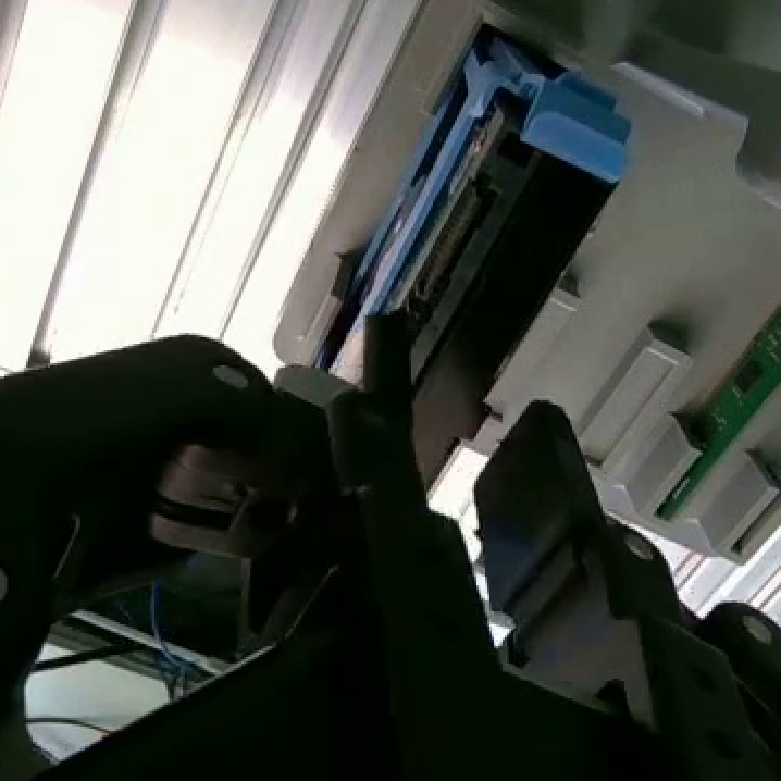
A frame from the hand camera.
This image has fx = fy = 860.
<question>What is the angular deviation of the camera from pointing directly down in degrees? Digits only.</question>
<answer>27</answer>
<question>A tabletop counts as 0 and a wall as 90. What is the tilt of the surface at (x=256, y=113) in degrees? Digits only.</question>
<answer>0</answer>
